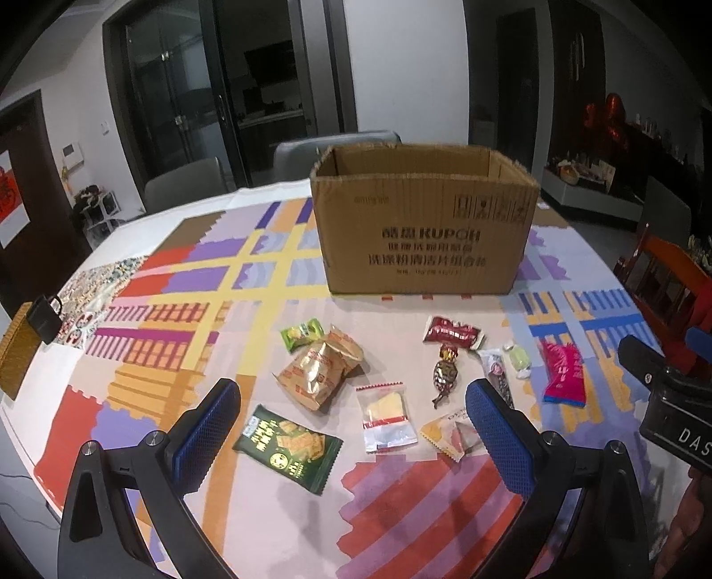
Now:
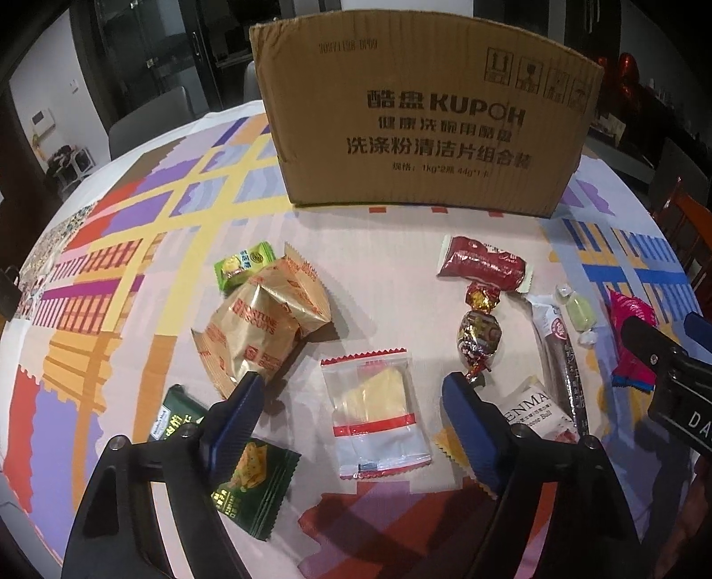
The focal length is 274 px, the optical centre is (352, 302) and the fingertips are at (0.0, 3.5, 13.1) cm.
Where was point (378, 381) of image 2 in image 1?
[387, 399]
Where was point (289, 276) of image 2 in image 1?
[336, 341]
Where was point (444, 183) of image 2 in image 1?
[430, 280]
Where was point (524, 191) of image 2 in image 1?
[484, 280]
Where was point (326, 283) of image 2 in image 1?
[357, 344]
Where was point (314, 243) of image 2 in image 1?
[347, 321]
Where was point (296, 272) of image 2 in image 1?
[340, 340]
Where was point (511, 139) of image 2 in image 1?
[472, 250]
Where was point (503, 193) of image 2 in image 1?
[470, 283]
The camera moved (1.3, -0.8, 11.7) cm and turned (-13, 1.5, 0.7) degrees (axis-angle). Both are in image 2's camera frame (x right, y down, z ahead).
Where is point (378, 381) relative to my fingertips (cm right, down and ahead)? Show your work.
In image 1: (387, 399)
Lens distortion: too large to triangulate
Depth by eye ≈ 13.3 cm
Right of the camera ≈ 1.3 cm
Down from the camera ≈ 4.0 cm
From the fingertips = (right, down, depth) − fingertips = (1.3, 4.0, 13.3) − (0.0, 3.5, 13.1) = (1.3, 0.5, 0.2) cm
Is that point where the fingertips would close? yes
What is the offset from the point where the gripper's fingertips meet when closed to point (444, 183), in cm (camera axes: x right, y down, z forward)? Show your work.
In image 1: (430, 280)
Lens distortion: too large to triangulate
Depth by eye ≈ 18.2 cm
Right of the camera ≈ 6.9 cm
Down from the camera ≈ -8.9 cm
From the fingertips = (right, down, depth) − fingertips = (6.9, -8.9, 18.2) − (0.0, 3.5, 13.1) = (6.9, -12.4, 5.1) cm
Is that point where the fingertips would close? no
